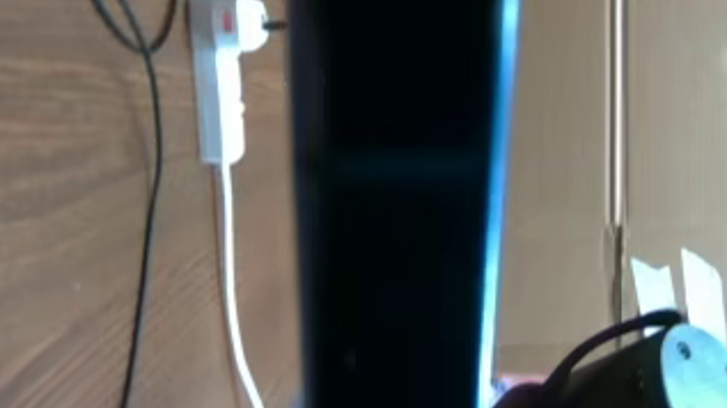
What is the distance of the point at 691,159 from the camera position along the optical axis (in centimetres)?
99.9

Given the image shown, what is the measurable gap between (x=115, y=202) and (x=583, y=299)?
2.394ft

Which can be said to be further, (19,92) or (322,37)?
(19,92)

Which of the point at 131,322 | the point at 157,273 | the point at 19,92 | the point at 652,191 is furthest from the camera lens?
the point at 652,191

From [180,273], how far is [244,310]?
16.8 centimetres

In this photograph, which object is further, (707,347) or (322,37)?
(707,347)

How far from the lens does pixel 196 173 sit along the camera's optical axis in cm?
67.0

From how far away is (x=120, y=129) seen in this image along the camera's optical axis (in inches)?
21.00

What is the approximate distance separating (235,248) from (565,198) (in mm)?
494

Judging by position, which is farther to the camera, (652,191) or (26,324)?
(652,191)

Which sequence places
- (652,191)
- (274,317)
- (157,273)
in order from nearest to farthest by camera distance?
(157,273), (274,317), (652,191)

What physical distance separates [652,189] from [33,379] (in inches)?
32.77

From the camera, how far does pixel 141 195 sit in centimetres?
56.6

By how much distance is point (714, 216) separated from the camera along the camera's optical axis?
100.6cm

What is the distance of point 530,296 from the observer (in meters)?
1.07

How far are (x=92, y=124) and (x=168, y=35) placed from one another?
147 millimetres

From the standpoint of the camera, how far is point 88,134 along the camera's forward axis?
0.49 metres

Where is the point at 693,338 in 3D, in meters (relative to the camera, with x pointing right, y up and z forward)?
(0.124, -0.050, 0.276)

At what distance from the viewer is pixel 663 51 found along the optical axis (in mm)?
981

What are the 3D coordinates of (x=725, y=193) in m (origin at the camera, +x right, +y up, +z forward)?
(0.496, 0.014, 0.998)

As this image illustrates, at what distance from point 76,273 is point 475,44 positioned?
1.561 ft

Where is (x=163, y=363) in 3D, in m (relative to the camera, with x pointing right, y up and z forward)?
(-0.158, -0.126, 0.607)

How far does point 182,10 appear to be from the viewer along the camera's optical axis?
25.25 inches
